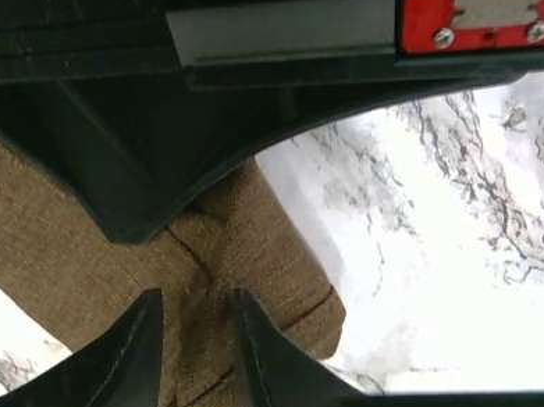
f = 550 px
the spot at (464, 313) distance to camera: 7.5 in
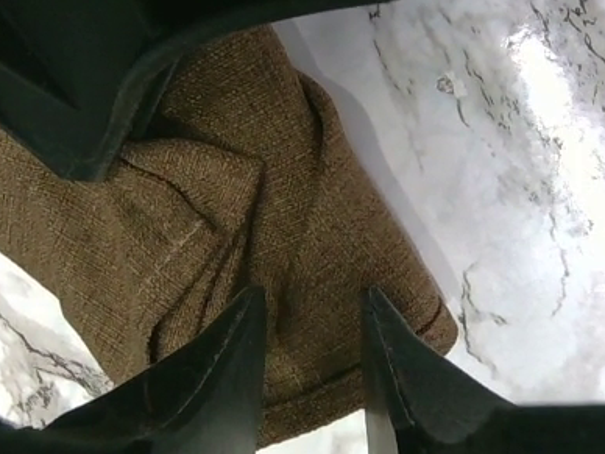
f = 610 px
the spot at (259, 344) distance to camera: 5.3 in
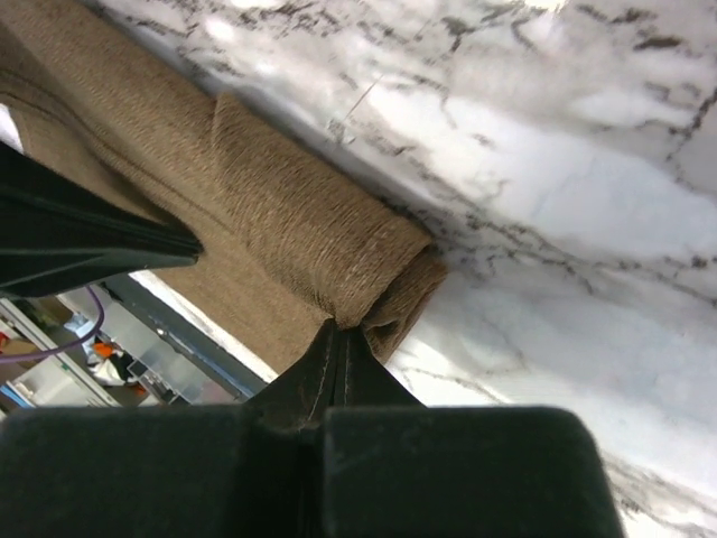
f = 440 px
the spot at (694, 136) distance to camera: 2.6 in
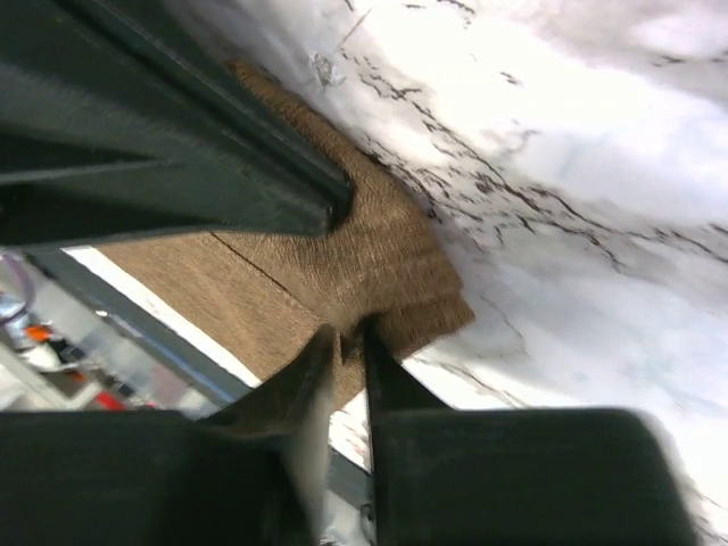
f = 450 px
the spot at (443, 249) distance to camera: 4.4 in
